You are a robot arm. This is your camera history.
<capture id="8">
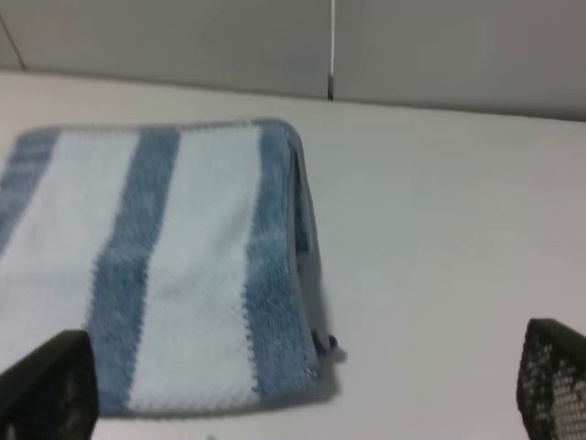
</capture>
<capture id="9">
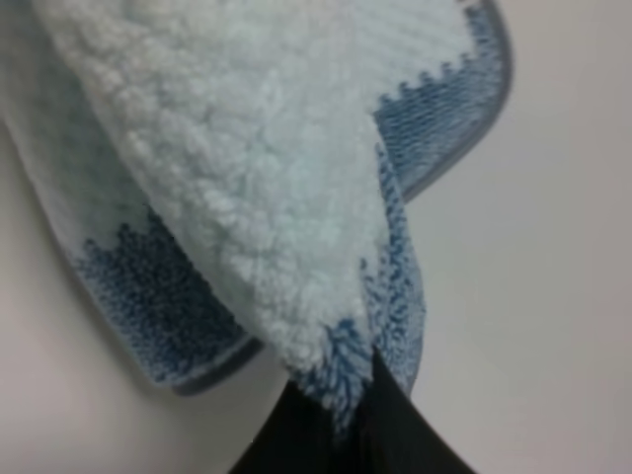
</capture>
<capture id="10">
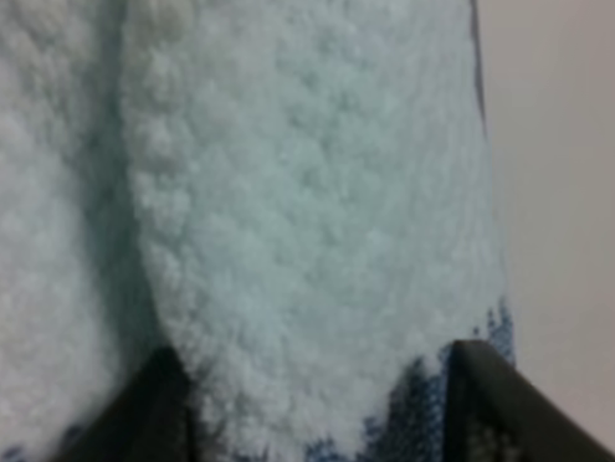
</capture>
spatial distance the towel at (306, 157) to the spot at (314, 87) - 10 millimetres
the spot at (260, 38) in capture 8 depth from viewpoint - 592 millimetres
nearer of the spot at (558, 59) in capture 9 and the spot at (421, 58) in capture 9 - the spot at (421, 58) in capture 9
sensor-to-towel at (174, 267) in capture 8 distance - 467 millimetres
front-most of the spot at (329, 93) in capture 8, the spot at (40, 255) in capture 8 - the spot at (40, 255) in capture 8
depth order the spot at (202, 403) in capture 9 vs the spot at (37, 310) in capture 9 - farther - the spot at (202, 403) in capture 9
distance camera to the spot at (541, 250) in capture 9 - 284 millimetres
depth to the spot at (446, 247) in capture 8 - 501 millimetres
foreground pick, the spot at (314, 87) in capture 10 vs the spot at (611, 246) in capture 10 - the spot at (314, 87) in capture 10
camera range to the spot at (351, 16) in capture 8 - 550 millimetres
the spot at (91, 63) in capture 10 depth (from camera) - 111 millimetres
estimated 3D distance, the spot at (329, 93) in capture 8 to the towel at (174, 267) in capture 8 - 289 millimetres
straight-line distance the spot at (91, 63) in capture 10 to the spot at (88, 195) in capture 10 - 20 millimetres
